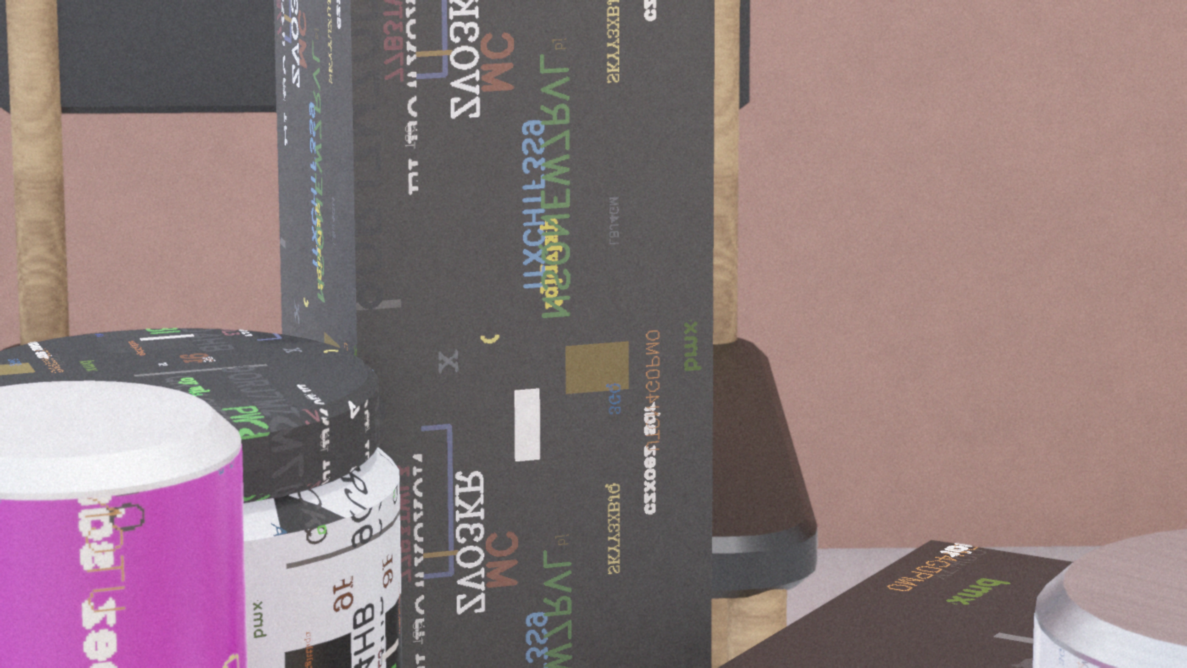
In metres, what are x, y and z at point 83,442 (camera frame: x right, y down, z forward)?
(-0.074, 0.016, 0.520)

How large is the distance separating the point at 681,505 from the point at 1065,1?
2450mm

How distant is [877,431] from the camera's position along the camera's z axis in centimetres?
320.2

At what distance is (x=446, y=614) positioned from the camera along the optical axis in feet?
2.324

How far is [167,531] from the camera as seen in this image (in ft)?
1.696

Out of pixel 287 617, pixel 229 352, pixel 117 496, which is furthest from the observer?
pixel 229 352

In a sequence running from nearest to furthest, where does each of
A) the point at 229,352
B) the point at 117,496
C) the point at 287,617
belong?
the point at 117,496 < the point at 287,617 < the point at 229,352

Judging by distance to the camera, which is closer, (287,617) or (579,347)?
(287,617)

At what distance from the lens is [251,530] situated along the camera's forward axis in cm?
63.1

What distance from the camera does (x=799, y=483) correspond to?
5.773ft

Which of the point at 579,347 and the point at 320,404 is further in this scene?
the point at 579,347

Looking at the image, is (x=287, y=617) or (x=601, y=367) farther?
(x=601, y=367)

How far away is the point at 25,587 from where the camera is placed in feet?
1.679

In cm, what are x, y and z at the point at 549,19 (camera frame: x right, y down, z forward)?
(-0.8, -6.0, 68.8)

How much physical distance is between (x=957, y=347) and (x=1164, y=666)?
8.838 ft

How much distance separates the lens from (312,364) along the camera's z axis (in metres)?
0.672

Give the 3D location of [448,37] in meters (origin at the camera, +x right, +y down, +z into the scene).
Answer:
(-0.028, -0.056, 0.682)

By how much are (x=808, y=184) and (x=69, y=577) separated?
265.5 cm

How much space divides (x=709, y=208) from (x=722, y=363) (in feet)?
4.214

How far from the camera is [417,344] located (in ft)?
2.277

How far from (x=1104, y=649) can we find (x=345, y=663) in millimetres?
182

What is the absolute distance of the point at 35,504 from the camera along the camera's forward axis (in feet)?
1.670
